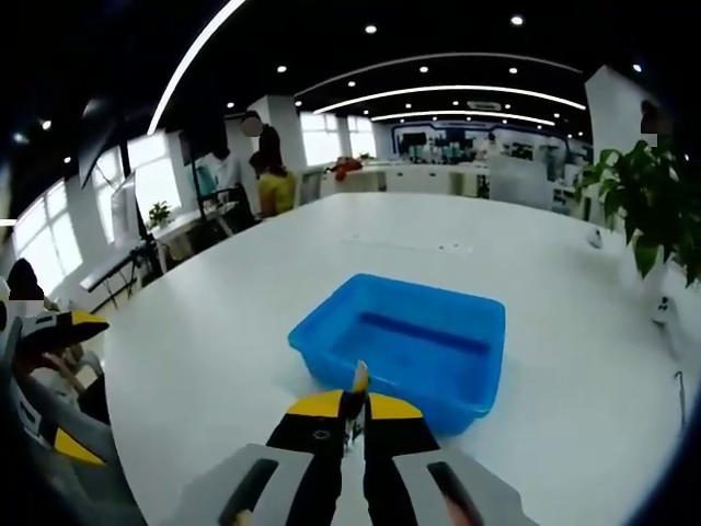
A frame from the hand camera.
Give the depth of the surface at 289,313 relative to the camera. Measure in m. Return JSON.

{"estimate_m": 0.30}

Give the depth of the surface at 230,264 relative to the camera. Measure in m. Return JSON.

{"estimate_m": 0.50}

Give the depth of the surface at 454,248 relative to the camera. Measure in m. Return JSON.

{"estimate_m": 0.42}

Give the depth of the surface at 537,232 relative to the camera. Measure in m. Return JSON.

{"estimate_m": 0.46}

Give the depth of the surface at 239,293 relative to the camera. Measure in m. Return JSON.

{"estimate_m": 0.37}

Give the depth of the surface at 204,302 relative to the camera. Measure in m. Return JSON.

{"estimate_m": 0.36}

